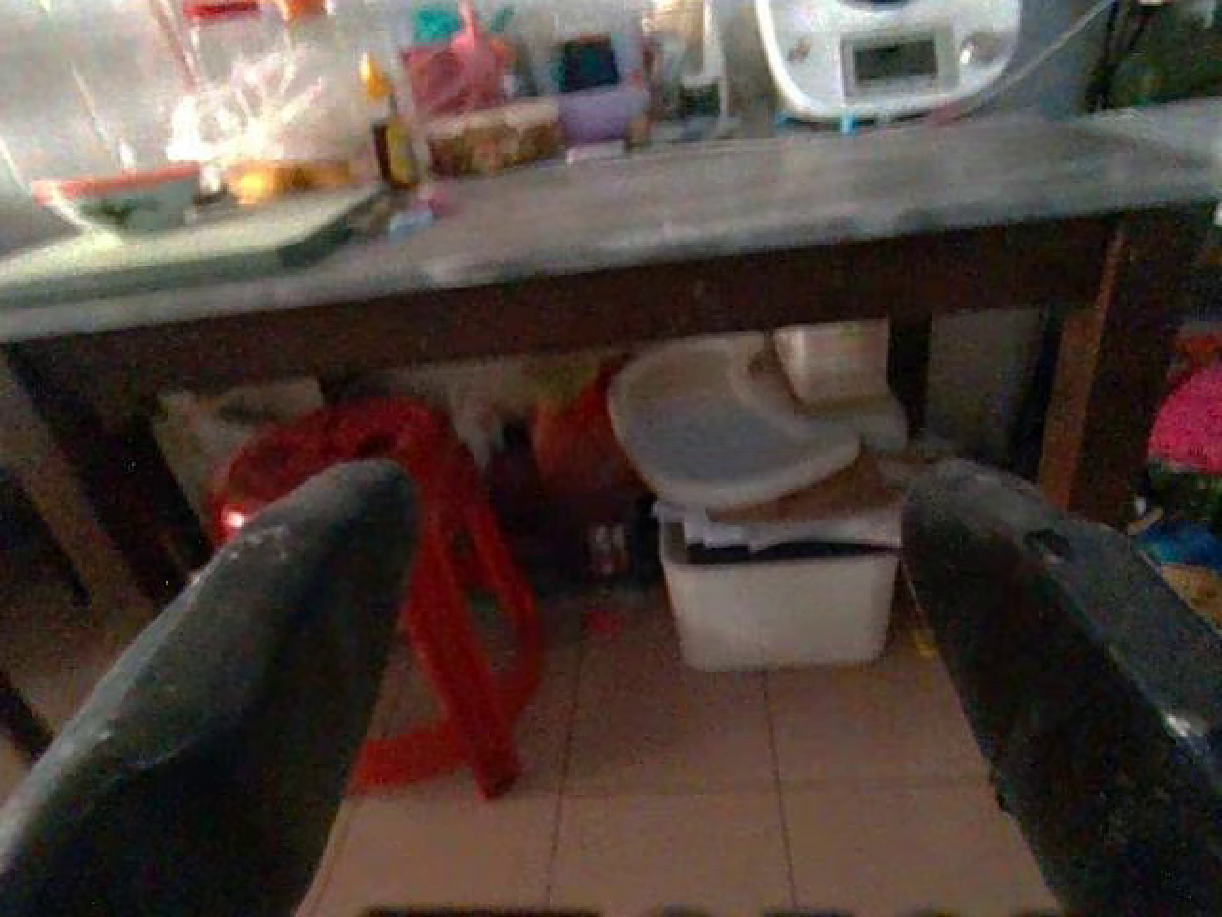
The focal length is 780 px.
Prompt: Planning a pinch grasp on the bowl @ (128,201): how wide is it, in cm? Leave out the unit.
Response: 5.2

